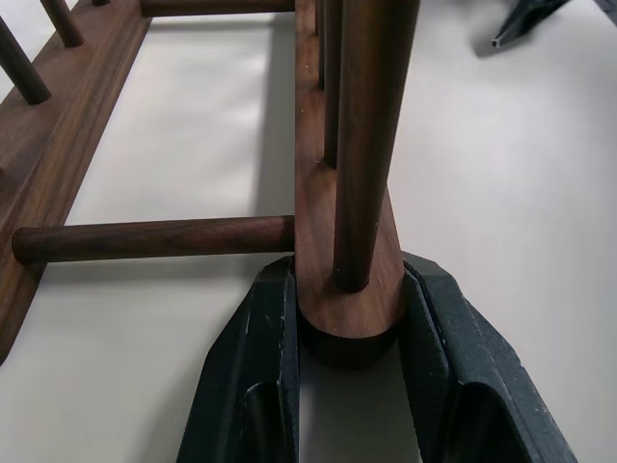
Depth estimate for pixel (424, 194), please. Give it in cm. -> Roughly 11.8 cm from the viewpoint.
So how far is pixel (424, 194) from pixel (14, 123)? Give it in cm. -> Best guess: 13.1 cm.
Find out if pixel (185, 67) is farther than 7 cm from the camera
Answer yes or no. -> yes
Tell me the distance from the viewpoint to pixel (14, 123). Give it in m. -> The depth is 0.120 m.
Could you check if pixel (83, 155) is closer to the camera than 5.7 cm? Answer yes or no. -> no
